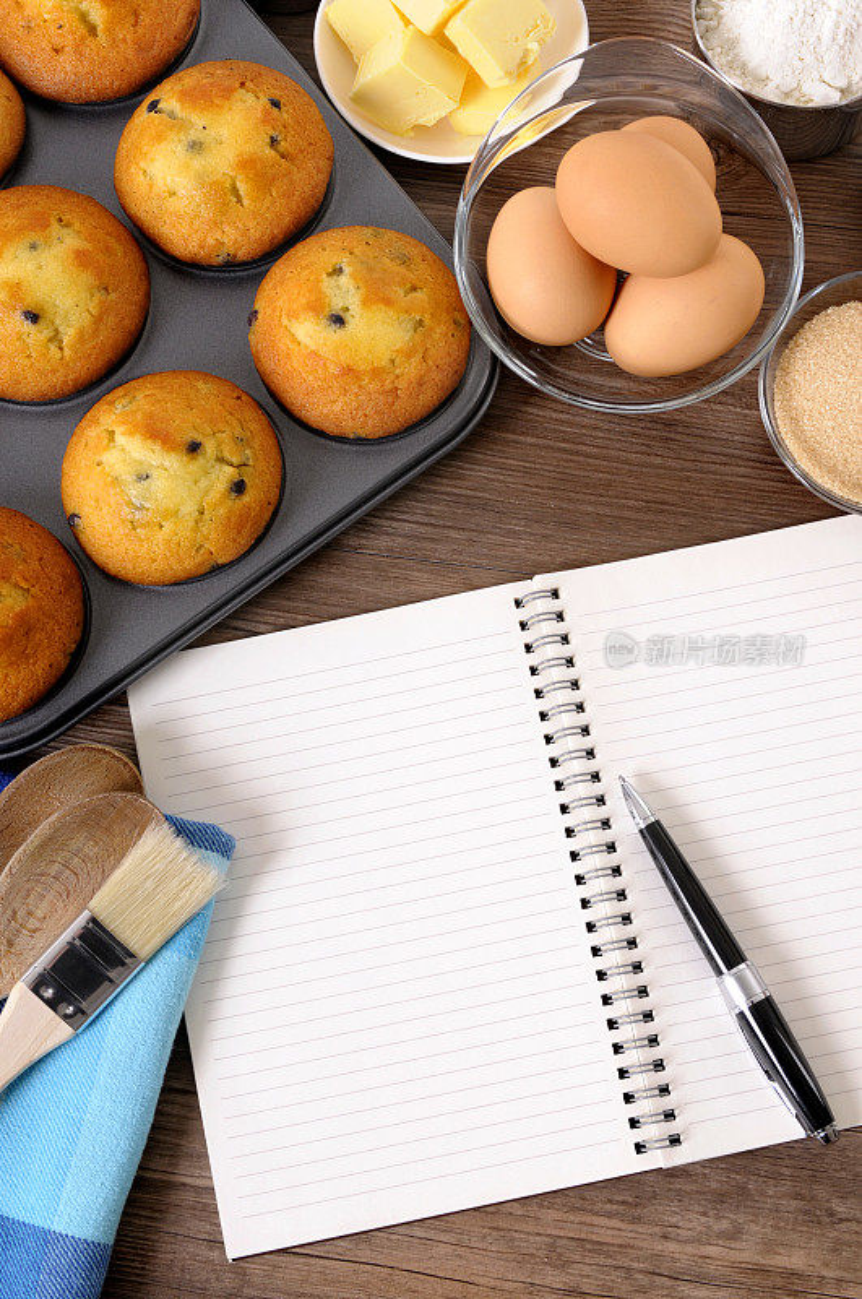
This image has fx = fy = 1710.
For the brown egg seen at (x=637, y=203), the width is 4.2 cm.
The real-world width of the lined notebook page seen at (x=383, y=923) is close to 12.9 cm.
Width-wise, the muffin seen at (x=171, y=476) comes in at 7.4 cm.
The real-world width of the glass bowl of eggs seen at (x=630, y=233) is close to 12.5 cm.
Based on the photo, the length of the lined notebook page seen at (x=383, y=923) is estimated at 20.6 cm.
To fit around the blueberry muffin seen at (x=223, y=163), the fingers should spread 7.4 cm.
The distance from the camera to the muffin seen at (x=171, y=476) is 56.1 cm.
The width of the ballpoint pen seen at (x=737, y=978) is 1.3 cm.
